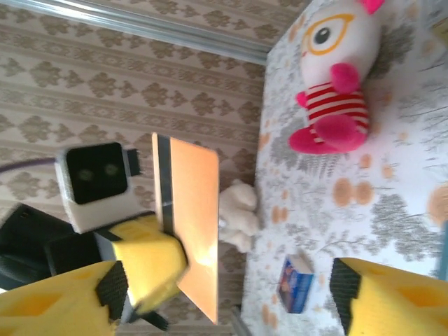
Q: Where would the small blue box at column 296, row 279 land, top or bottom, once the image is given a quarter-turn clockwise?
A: bottom
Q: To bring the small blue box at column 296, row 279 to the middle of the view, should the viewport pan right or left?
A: right
